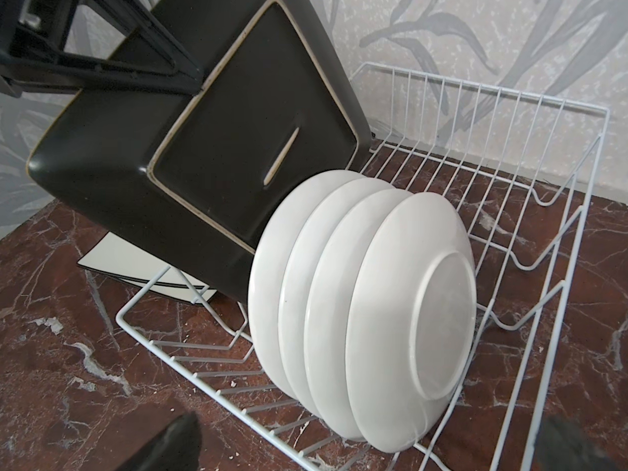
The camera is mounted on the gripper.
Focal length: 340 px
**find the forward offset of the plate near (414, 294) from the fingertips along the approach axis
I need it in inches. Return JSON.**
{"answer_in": 5.1}

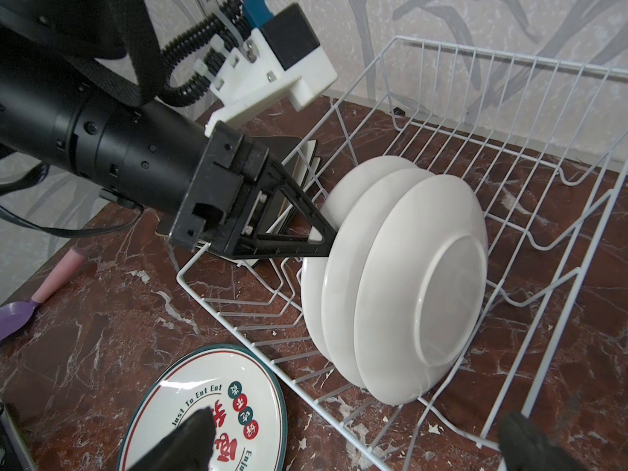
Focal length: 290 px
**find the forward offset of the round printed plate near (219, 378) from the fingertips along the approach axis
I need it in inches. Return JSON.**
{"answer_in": 7.9}

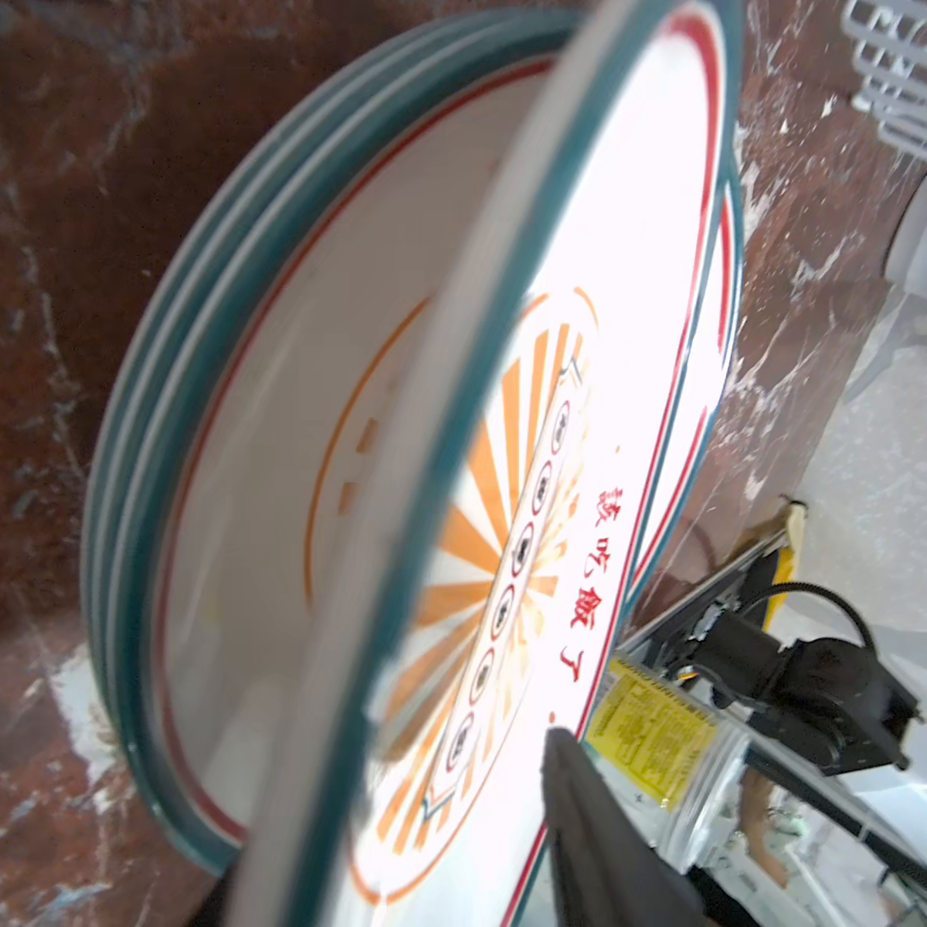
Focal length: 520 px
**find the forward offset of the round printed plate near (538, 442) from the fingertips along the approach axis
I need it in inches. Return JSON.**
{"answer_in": 1.8}

